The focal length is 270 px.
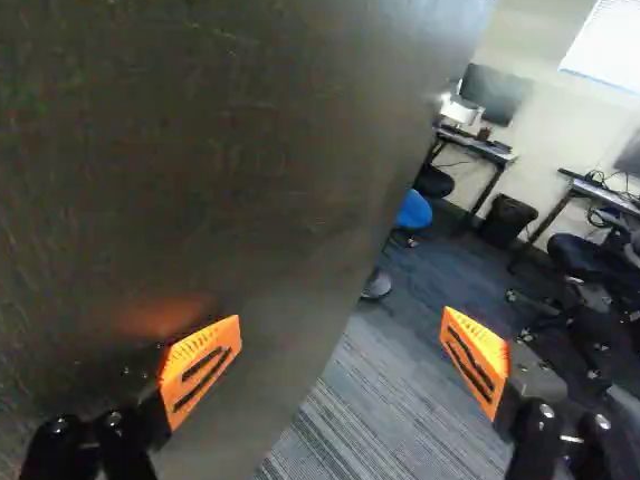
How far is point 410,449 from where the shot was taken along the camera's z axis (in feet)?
2.85

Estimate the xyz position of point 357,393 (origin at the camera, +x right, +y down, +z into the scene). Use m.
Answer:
(0.148, 0.599, 0.995)

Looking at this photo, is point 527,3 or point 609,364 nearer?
point 609,364

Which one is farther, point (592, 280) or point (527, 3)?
point (527, 3)

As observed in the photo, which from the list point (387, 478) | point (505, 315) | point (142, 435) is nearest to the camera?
point (142, 435)

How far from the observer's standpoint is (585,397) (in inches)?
46.81

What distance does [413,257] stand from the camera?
1904 millimetres

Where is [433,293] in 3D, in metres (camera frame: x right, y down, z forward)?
(0.716, 0.334, 1.614)

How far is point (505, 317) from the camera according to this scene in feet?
5.16

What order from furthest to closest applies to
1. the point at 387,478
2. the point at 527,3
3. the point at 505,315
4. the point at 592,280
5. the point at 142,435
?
the point at 527,3 → the point at 505,315 → the point at 592,280 → the point at 387,478 → the point at 142,435

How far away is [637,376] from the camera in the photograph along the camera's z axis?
4.627ft

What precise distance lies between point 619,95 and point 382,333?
8.100ft

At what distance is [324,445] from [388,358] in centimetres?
45.5

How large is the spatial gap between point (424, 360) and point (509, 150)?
218.8 centimetres

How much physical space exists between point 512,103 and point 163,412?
2875 millimetres

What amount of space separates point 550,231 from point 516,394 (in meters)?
3.02

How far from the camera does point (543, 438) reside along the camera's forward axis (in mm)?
84

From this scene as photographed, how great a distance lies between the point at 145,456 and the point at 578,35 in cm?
311.6

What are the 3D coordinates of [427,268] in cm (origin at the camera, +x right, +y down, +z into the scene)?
(75.7, 20.2, 182.6)

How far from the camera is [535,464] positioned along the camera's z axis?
2.94 inches

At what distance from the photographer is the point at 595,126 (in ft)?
6.33

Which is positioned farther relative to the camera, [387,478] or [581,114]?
[581,114]

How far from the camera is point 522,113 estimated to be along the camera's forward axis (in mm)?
2229
